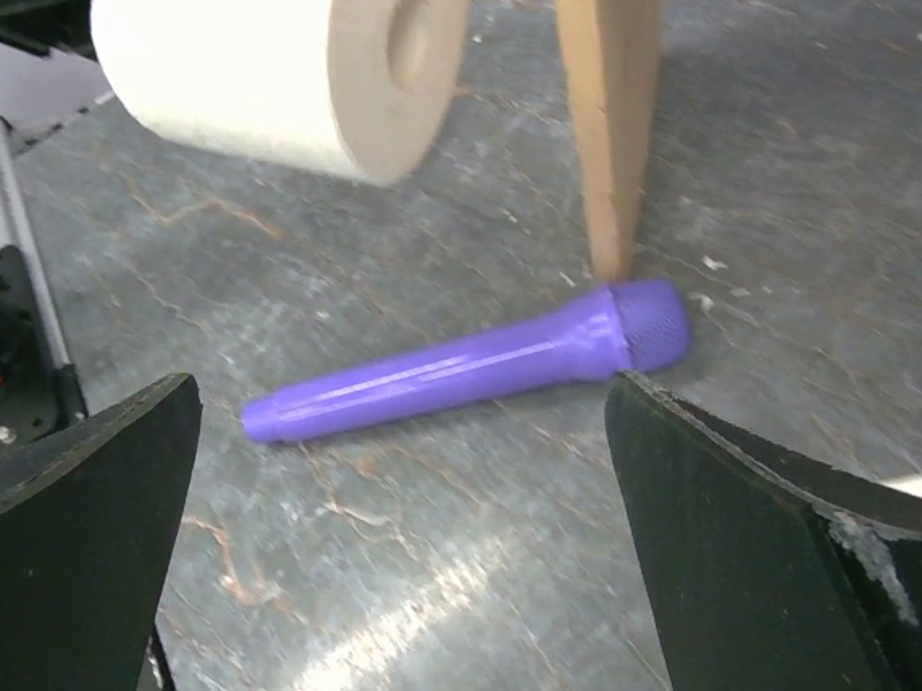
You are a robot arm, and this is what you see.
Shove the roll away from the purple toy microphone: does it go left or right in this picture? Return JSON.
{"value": "left"}
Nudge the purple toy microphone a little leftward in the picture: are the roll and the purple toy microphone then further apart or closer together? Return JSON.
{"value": "closer together"}
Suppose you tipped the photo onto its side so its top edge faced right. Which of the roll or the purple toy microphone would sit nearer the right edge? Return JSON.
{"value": "the roll"}
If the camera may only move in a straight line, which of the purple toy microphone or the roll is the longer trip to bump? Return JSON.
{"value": "the purple toy microphone"}
